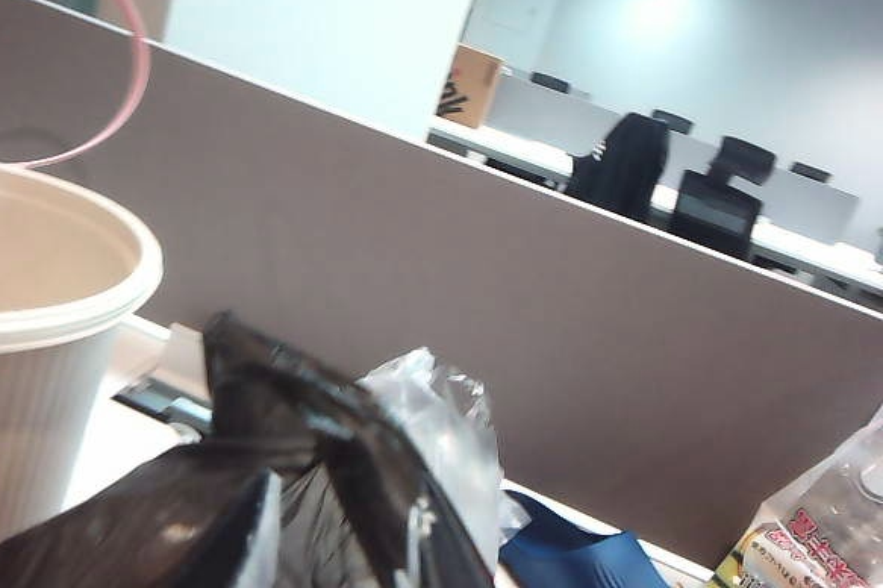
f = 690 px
Q: How far is the black garbage bag @ (370, 520) from my fingertips?
a) 246 millimetres b) 141 millimetres
A: a
